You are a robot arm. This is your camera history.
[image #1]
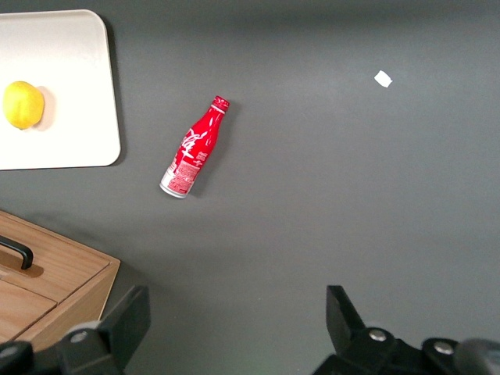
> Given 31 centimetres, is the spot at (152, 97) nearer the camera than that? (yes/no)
No.
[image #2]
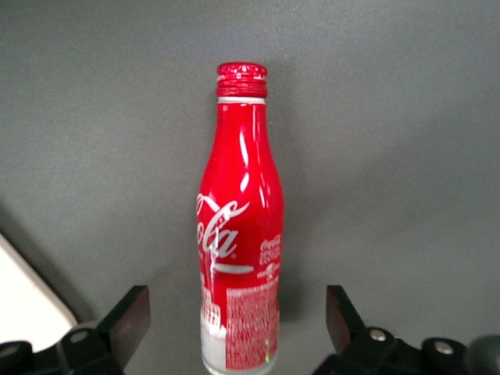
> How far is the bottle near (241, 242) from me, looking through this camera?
15.5 centimetres.
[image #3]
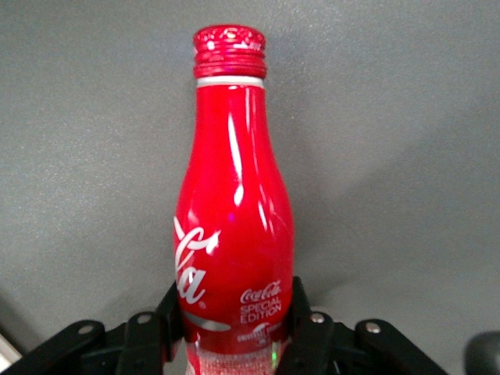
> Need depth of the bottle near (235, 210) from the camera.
10.1 centimetres.
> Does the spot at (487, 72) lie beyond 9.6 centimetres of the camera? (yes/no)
Yes.
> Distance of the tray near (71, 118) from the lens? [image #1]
55.2 centimetres.
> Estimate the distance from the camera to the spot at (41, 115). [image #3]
14.6 centimetres.
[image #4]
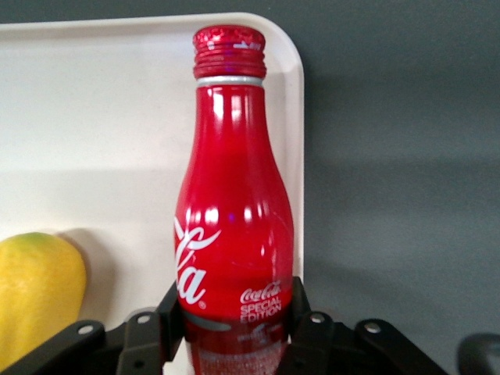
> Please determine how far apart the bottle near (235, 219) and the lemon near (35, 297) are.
12.4 centimetres.
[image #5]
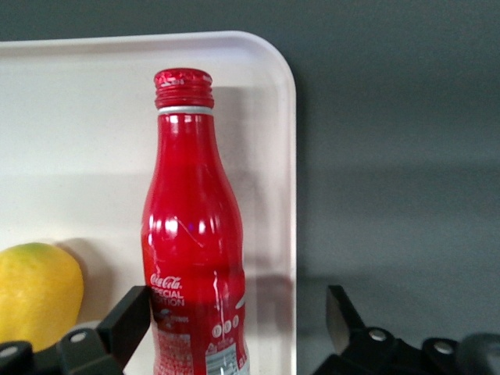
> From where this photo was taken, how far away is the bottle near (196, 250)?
13.1 centimetres.
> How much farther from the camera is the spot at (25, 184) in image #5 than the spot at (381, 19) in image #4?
2.6 centimetres.
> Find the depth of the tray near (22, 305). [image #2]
21.7 centimetres.
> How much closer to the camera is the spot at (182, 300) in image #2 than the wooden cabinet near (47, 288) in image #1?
23.4 centimetres.
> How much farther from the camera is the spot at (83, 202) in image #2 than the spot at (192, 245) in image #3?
10.2 centimetres.
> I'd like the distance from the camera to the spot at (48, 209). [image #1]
59.1 centimetres.
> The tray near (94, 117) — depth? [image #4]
18.0 centimetres.
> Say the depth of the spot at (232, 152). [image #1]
55.6 centimetres.
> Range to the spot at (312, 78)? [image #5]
17.5 centimetres.
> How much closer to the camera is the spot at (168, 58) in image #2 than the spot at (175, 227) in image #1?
40.0 centimetres.
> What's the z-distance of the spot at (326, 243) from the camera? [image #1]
58.4 centimetres.
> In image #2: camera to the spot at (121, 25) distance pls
18.2 centimetres.
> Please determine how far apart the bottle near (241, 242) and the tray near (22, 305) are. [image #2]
18.2 centimetres.
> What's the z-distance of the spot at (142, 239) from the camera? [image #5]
14.2 centimetres.
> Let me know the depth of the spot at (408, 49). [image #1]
51.8 centimetres.
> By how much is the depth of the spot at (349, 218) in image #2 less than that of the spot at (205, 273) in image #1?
39.1 centimetres.
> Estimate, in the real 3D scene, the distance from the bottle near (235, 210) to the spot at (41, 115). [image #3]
11.6 centimetres.
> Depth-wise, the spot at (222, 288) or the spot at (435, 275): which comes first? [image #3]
The spot at (222, 288).
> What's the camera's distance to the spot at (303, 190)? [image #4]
17.9 centimetres.
